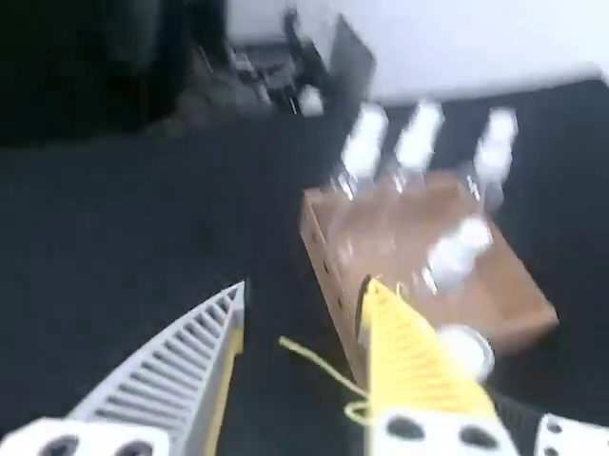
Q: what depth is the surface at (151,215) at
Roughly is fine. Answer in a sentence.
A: From the lens, the surface at (151,215) is about 41 cm away.
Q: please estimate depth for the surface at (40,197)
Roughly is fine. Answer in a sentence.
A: Looking through the camera, the surface at (40,197) is about 41 cm away.
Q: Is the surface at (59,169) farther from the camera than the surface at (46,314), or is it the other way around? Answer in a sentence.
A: Of the surface at (59,169) and the surface at (46,314), the one farther from the camera is the surface at (59,169).
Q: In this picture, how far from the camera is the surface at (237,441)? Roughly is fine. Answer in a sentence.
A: The z-distance from the camera to the surface at (237,441) is 30 cm.
